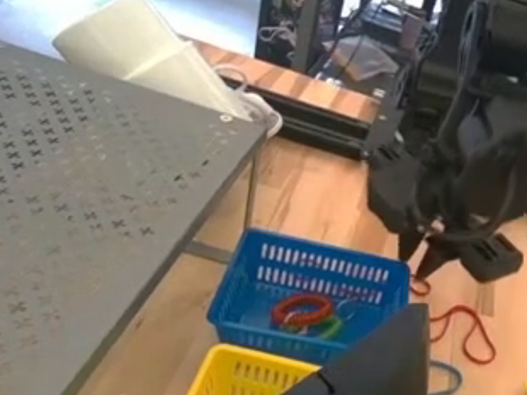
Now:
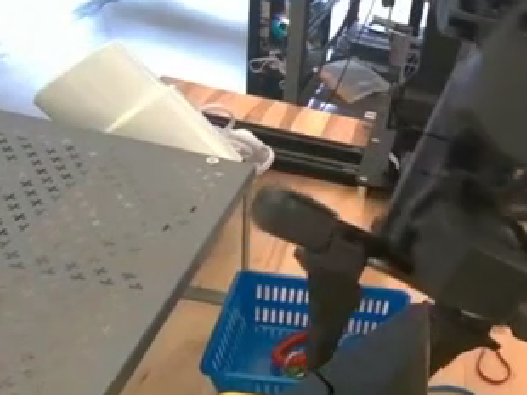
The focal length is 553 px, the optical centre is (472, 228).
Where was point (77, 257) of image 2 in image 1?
[88, 198]
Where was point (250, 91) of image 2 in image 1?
[260, 58]
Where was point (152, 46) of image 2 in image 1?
[162, 4]
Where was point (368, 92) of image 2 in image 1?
[375, 72]
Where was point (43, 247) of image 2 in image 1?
[57, 184]
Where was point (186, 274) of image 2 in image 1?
[194, 224]
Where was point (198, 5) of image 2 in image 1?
out of view
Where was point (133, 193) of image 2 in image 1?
[147, 141]
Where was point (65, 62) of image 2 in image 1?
[73, 10]
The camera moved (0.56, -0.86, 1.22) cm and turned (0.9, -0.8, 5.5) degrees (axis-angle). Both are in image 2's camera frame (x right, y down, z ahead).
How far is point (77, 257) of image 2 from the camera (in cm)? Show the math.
Match in image 1: (88, 198)
Lens distortion: too large to triangulate
Depth ≈ 31.8 cm
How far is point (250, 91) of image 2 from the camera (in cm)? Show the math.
Match in image 1: (260, 58)
Lens distortion: small
With the camera's turn undone = (260, 58) rotated by (-0.9, 0.8, -5.5) degrees = (255, 89)
Parallax in x = 255 − 250 = 5 px, too small to triangulate
Depth ≈ 237.8 cm
